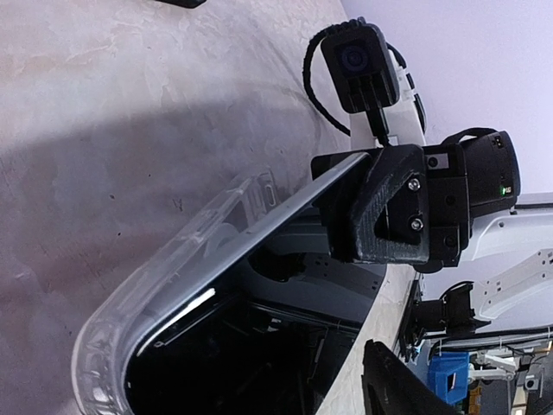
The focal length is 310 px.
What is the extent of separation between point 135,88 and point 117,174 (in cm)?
4.5

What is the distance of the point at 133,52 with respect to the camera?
0.13 m

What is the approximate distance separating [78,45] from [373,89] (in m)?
0.15

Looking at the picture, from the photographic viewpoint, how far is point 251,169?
0.20m

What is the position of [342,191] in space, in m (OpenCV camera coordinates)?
(0.025, -0.006, 0.114)

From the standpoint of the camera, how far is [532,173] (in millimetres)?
504

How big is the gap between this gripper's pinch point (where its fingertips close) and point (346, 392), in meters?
0.23

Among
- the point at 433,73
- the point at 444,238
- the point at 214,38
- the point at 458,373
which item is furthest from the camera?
the point at 458,373

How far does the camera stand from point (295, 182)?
0.24m

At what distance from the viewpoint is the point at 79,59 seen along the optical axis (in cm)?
10.4

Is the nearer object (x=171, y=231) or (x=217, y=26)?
(x=171, y=231)

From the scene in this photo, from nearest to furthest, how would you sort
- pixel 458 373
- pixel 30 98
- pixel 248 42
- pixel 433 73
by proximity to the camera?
pixel 30 98 < pixel 248 42 < pixel 433 73 < pixel 458 373

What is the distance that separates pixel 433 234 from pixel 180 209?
137 millimetres

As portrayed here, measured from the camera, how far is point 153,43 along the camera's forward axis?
141 millimetres

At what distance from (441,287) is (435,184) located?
2.239 feet

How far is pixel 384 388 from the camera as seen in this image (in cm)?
7.4

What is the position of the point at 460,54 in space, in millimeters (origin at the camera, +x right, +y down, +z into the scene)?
(399, -334, 522)

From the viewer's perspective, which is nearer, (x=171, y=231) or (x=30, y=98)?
(x=30, y=98)

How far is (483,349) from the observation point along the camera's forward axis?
647 mm

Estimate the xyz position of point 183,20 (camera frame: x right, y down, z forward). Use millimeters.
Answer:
(-60, -119, 163)

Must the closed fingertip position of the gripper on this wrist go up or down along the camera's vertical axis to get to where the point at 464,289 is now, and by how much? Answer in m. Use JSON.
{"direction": "down", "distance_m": 0.096}

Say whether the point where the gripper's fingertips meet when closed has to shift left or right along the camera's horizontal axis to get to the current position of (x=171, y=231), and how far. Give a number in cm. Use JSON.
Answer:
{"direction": "left", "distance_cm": 5.1}

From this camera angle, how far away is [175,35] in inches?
6.13

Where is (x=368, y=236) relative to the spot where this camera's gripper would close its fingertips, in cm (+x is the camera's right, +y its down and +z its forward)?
(3.3, -4.0, 1.8)

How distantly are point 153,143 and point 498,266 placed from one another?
794 millimetres

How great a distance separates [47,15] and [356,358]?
372 mm
